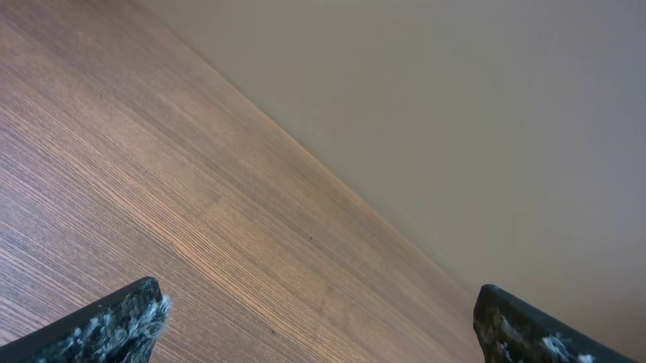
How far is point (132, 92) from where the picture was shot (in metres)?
0.385

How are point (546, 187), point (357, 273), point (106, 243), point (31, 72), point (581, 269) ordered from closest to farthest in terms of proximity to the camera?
point (106, 243) → point (31, 72) → point (357, 273) → point (546, 187) → point (581, 269)

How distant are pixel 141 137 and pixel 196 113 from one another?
0.116 m

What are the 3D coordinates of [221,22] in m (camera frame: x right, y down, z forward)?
(-0.177, -0.278, 0.564)

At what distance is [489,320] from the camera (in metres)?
0.089

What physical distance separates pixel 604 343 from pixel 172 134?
3.110 ft

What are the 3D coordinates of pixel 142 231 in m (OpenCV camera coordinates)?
(-0.150, 0.041, 0.270)

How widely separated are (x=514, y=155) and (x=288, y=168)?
0.403 metres

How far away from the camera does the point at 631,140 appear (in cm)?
54.2

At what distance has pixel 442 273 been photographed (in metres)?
0.666

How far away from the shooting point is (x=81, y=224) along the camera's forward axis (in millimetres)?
239

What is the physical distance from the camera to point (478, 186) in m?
0.615

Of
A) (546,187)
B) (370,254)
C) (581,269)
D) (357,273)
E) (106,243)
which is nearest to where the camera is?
(106,243)

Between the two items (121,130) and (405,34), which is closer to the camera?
(121,130)

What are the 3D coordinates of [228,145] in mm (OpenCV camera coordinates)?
(-130, -50, 449)

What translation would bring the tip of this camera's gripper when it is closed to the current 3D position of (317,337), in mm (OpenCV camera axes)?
(-5, 119, 226)

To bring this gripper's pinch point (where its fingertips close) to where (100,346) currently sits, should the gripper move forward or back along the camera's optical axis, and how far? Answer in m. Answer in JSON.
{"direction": "back", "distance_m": 0.026}

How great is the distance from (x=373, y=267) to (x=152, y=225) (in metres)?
0.321

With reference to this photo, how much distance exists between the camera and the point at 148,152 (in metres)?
0.336

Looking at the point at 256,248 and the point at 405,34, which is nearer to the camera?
the point at 256,248

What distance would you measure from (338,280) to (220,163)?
20.7 cm

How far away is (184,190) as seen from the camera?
335 mm

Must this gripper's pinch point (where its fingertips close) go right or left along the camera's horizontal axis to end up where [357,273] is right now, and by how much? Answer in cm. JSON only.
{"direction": "right", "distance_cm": 4.8}

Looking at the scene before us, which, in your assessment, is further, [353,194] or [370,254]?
[353,194]

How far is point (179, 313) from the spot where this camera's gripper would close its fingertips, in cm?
19.5

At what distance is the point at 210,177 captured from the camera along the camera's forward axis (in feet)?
1.236

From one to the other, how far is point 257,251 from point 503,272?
0.566 m
